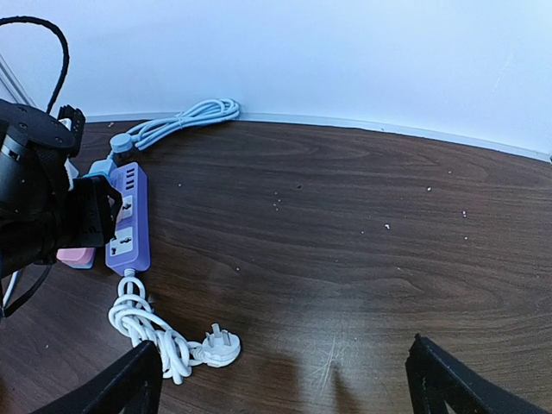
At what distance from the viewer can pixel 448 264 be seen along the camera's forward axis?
30.0 cm

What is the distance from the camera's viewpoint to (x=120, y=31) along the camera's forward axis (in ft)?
1.208

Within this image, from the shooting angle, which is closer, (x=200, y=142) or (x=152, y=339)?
(x=152, y=339)

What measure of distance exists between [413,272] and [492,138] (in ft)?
0.977

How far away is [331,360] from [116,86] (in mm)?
571

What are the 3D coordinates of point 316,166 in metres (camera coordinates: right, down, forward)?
(0.048, -0.051, 0.390)

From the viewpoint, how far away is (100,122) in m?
0.506

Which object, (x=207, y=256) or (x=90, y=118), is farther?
(x=90, y=118)

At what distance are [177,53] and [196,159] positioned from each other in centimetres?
17.6

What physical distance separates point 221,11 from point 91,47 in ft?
0.875

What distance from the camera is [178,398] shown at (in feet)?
0.815

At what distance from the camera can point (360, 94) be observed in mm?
406

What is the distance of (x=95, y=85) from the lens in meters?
0.474

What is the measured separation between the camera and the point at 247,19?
33.8 centimetres

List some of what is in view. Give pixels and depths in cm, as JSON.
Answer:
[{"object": "purple strip", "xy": [128, 220], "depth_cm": 33.5}]

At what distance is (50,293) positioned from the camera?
0.318 metres

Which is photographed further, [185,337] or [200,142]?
[200,142]

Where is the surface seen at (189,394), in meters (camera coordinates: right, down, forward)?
(-0.095, 0.197, 0.251)
